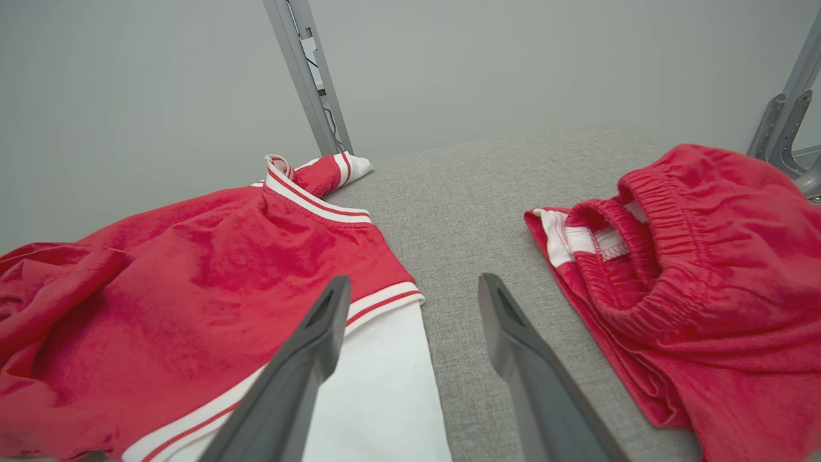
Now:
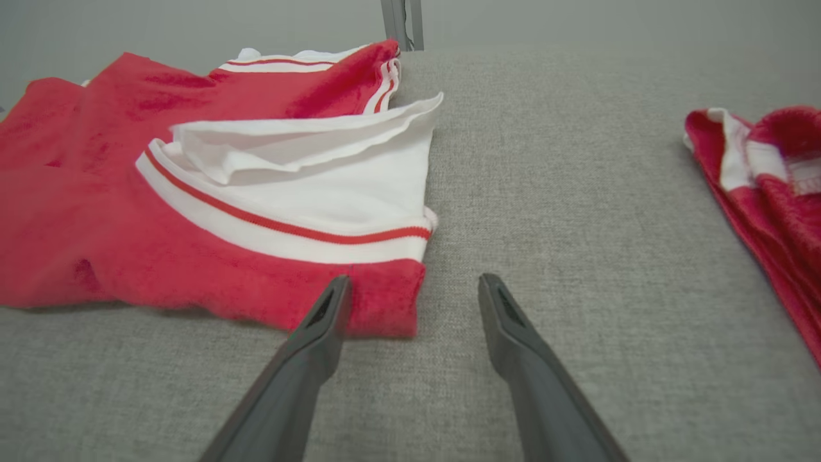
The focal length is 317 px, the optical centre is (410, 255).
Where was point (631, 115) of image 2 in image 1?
[495, 212]
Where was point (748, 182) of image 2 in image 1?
[569, 258]
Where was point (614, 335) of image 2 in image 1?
[483, 399]
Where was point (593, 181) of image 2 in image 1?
[467, 275]
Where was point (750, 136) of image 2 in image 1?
[566, 224]
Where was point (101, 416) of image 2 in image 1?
out of view
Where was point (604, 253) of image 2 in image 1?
[474, 334]
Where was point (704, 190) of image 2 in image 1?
[545, 267]
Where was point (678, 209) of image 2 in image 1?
[526, 287]
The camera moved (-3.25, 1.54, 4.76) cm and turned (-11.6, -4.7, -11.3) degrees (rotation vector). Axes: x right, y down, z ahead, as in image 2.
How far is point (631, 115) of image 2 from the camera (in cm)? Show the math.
Match in image 1: (495, 212)
Lens distortion: small
With the camera's turn undone = (495, 212) rotated by (11.6, 4.7, 11.3) degrees = (542, 164)
Parallax in x = 542 − 631 = -89 px
Pixels from centre = 542 − 410 = 132 px
Depth = (focal length × move right − pixels from centre × move ahead) ÷ parallax = (317 × (-3.25) − 132 × 4.76) ÷ (-89) = (-1030.25 − 628.32) ÷ (-89) = -1658.57 ÷ (-89) = 18.6 cm
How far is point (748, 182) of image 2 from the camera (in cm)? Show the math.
Match in image 1: (569, 258)
Lens distortion: too large to triangulate
Estimated depth ≈ 12.4 cm
